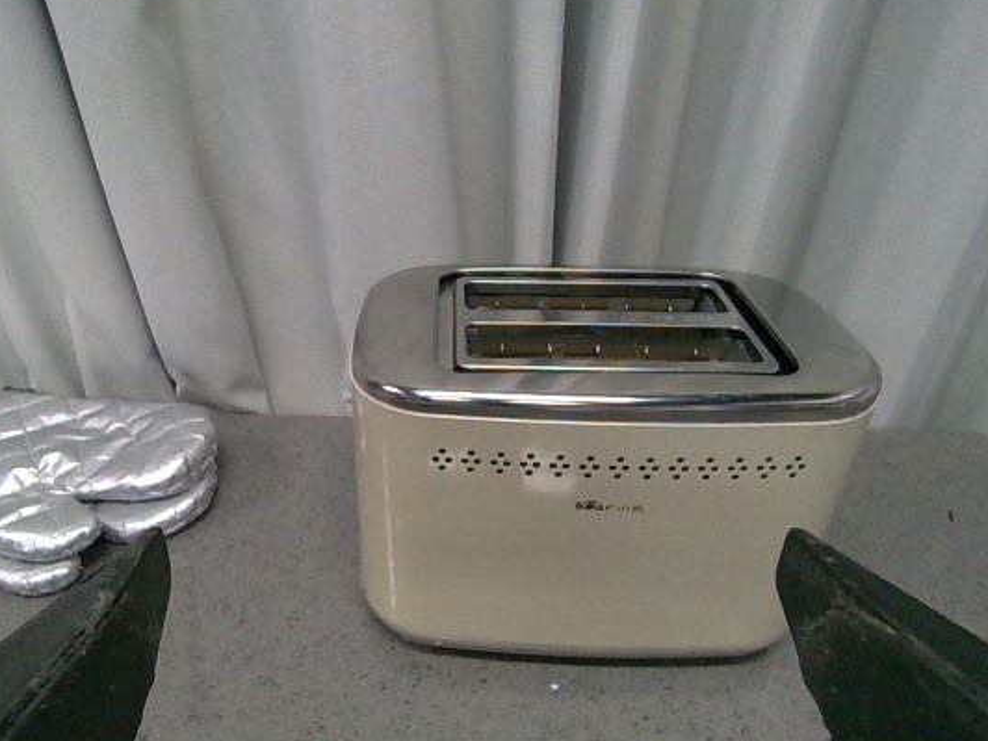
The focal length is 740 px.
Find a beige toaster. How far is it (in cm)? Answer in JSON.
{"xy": [593, 448], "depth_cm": 32.8}
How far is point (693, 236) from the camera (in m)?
0.574
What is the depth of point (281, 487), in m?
0.555
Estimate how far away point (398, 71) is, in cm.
48.2
